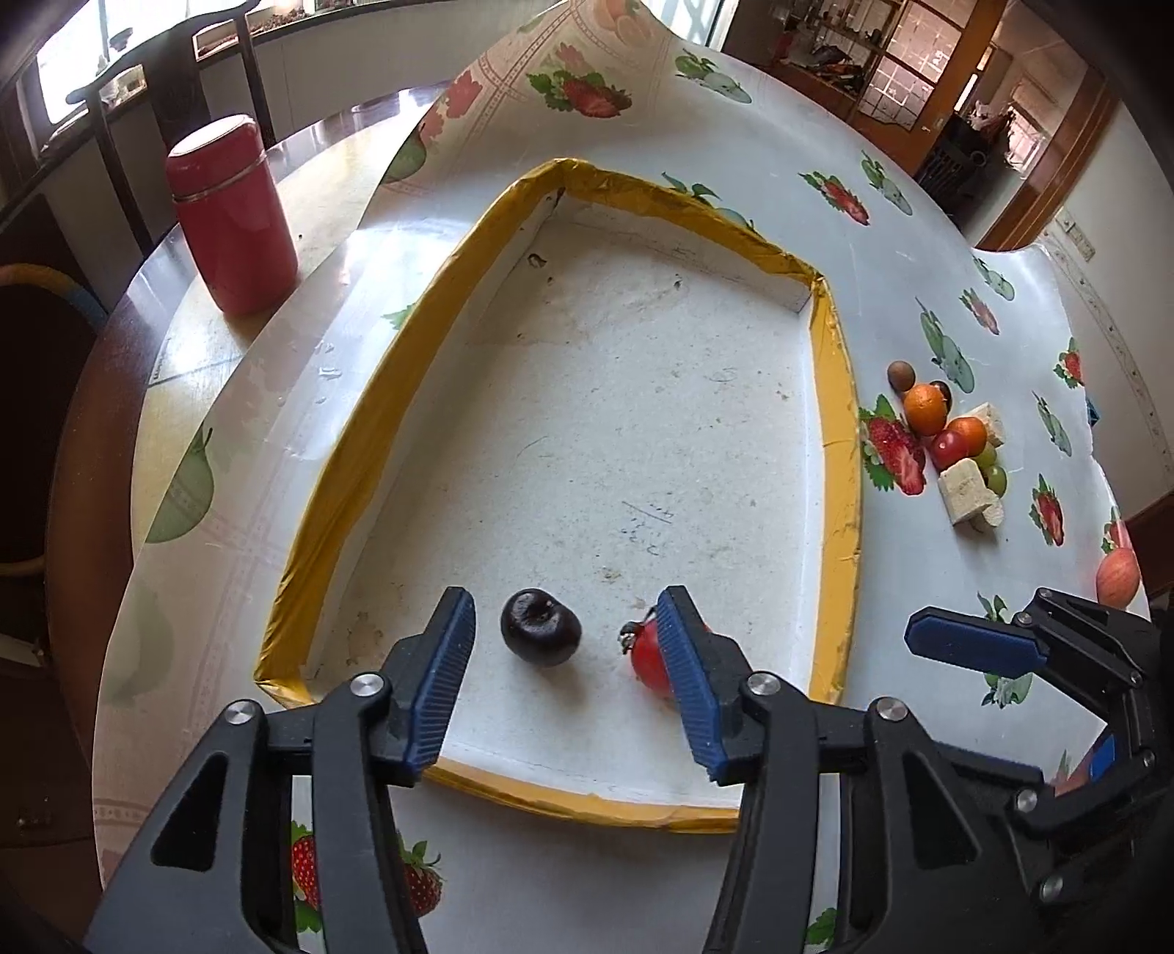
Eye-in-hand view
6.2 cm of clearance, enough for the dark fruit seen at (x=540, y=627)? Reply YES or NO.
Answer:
YES
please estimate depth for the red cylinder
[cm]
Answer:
17.5
